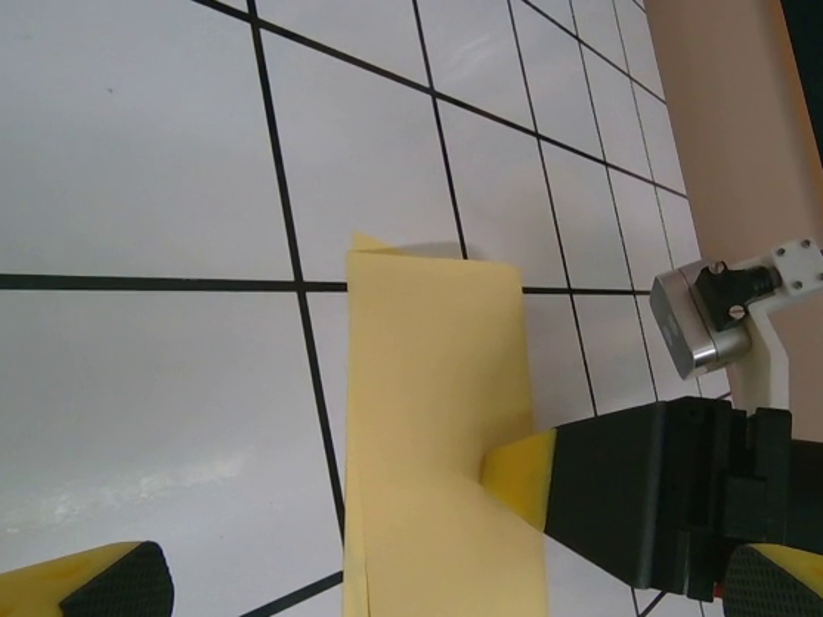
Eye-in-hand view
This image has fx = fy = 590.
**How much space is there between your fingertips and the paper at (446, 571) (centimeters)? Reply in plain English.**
My estimate: 14.8 cm.

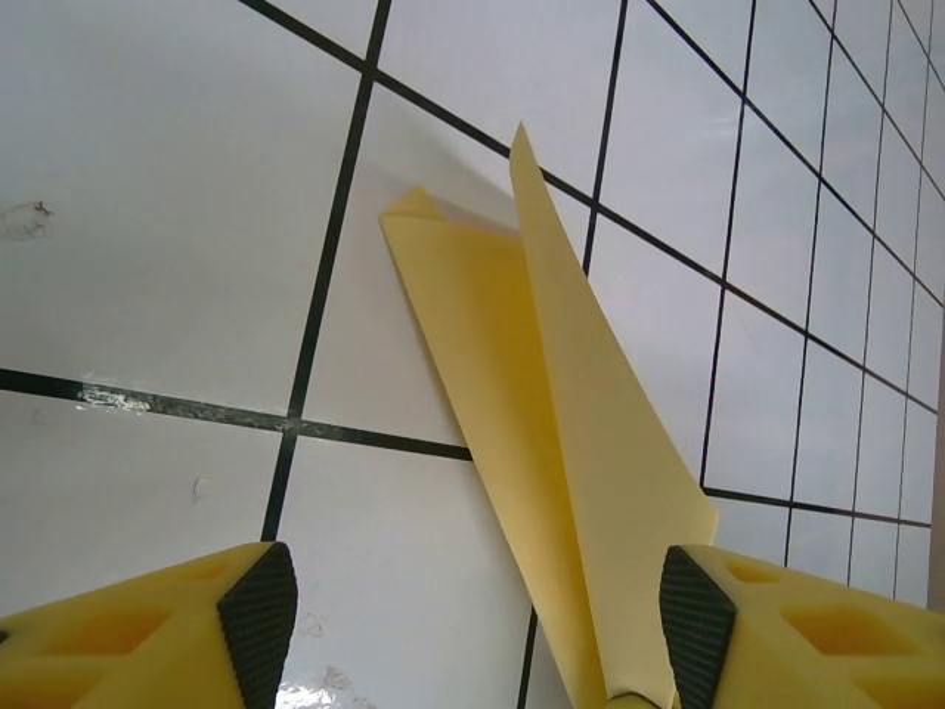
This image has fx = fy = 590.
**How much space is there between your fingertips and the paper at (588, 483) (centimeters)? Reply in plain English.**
My estimate: 7.7 cm.

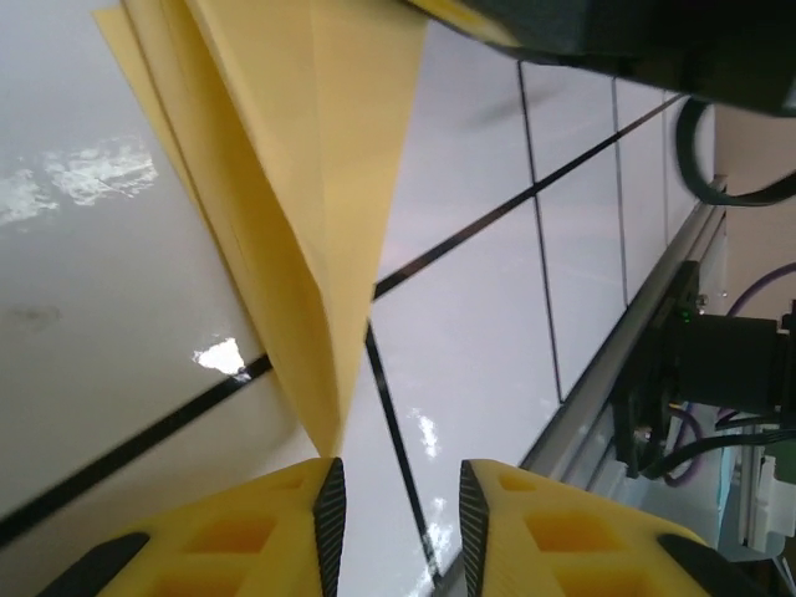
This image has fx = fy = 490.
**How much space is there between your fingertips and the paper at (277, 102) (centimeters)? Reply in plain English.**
My estimate: 7.8 cm.

